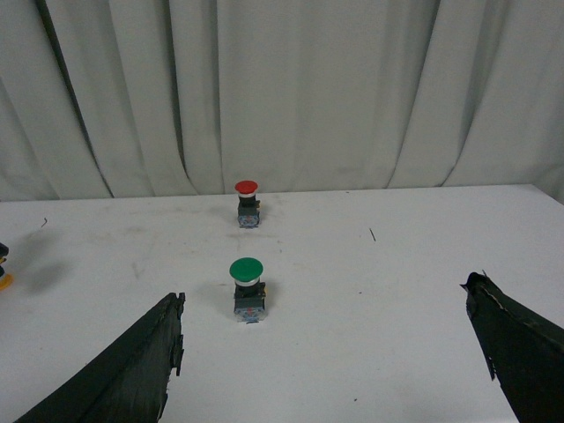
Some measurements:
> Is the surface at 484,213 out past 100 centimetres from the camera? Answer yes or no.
no
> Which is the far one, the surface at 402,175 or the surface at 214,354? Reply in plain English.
From the camera's viewpoint, the farther of the surface at 402,175 and the surface at 214,354 is the surface at 402,175.
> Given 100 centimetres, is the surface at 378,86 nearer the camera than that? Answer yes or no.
yes
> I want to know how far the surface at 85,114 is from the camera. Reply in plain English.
Relative to the camera, the surface at 85,114 sits at a depth of 59.4 centimetres.
